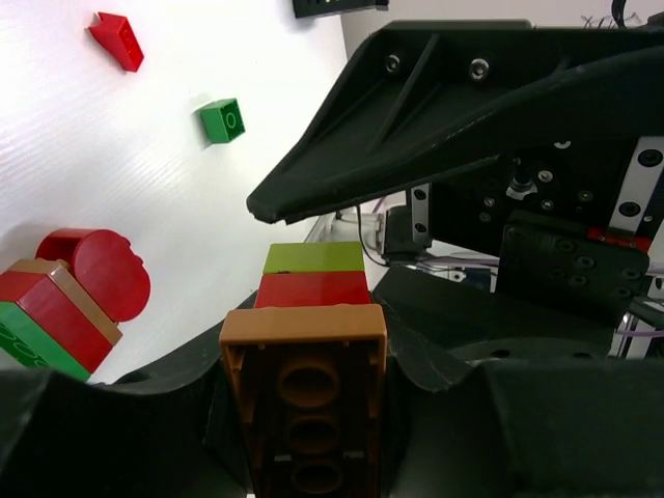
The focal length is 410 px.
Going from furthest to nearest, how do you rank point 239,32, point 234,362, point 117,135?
point 239,32, point 117,135, point 234,362

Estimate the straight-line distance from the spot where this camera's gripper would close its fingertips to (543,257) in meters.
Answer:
0.092

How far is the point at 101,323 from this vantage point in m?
0.236

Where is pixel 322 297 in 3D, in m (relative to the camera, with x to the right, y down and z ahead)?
(-0.004, 0.013, 0.112)

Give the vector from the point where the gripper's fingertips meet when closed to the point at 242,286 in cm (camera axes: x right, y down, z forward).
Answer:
(-9.1, 2.1, 27.7)

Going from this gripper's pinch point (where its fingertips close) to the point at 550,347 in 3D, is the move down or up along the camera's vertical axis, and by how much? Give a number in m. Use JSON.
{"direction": "down", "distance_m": 0.020}

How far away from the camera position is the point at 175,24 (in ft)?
1.065

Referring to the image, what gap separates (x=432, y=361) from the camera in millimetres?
82

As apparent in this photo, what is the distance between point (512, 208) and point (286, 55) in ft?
1.400

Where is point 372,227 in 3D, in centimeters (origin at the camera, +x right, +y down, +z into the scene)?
(5.6, -3.3, 61.1)

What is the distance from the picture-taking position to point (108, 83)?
0.882 feet

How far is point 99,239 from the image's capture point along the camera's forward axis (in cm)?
23.3

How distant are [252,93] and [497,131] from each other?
0.376m

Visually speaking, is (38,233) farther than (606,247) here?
Yes

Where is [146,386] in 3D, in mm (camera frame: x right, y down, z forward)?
(-30, 22, 64)

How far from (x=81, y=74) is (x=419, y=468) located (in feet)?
0.958

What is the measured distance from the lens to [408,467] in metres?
0.068

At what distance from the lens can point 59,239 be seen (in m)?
0.231

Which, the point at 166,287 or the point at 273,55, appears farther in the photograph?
the point at 273,55

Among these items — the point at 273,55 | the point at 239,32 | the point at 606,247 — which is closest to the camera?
the point at 606,247

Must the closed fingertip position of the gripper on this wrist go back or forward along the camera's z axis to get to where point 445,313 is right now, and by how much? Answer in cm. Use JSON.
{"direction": "forward", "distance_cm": 2.7}

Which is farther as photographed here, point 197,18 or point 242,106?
point 242,106

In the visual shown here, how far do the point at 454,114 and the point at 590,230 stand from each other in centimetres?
7.5

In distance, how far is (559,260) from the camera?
0.159 meters

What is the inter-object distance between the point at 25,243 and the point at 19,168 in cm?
4.1

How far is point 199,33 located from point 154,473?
37.9cm

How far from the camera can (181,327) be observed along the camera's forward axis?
342mm
